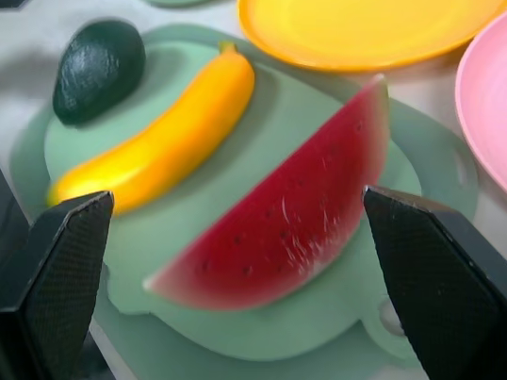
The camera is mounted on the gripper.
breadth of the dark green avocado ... 0.057m
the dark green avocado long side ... 0.089m
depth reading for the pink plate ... 0.203m
